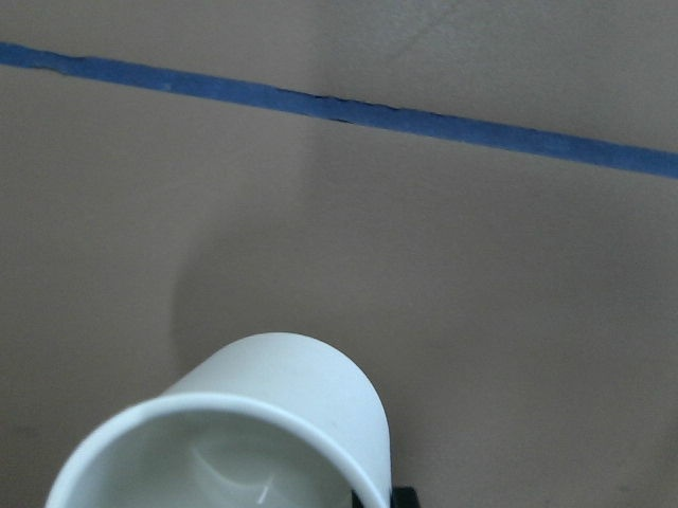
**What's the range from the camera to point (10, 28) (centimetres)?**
It's about 21.3 cm away.

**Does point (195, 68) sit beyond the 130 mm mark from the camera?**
Yes.

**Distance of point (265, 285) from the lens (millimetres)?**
That's 213 mm.

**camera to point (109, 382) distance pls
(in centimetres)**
It's about 22.2 cm away.

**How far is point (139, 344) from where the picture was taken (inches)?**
8.6 in from the camera.

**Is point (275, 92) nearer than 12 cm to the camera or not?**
No.

